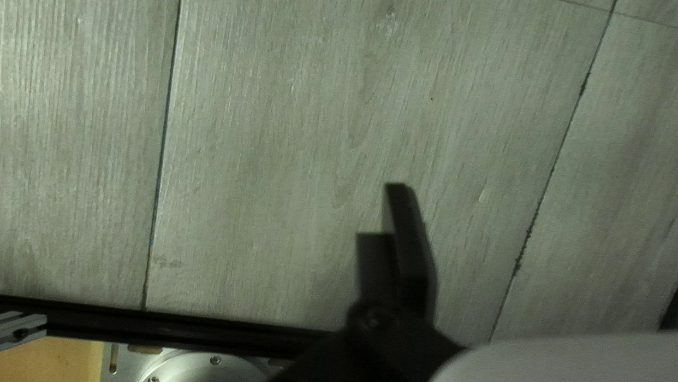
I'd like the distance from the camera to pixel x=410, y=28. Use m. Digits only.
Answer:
0.42
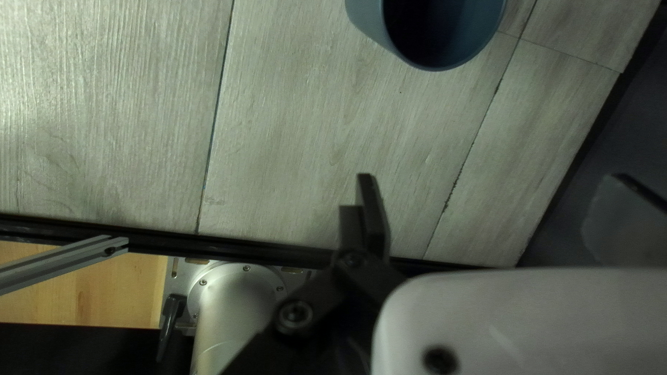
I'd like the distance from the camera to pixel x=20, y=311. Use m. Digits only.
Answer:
0.45
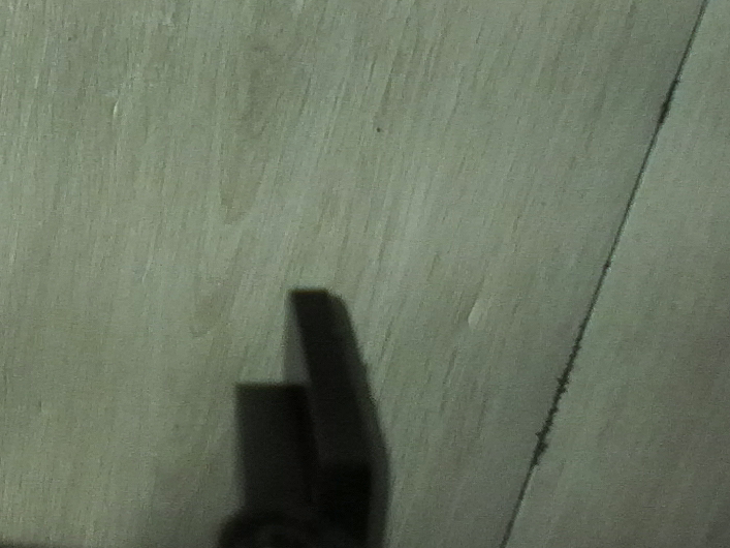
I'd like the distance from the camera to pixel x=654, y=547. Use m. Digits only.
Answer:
0.57
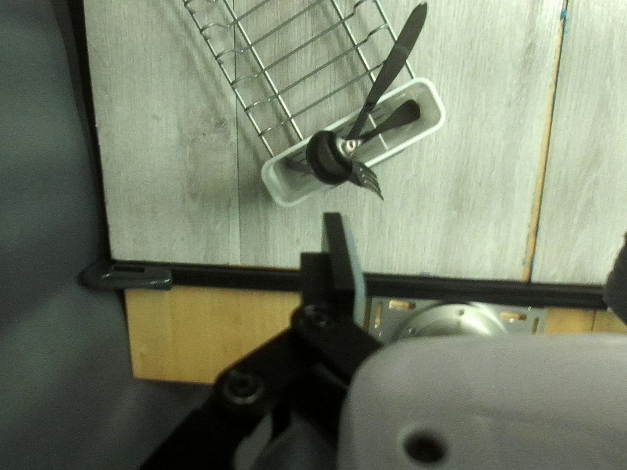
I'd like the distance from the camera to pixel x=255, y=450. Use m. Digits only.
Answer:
0.09
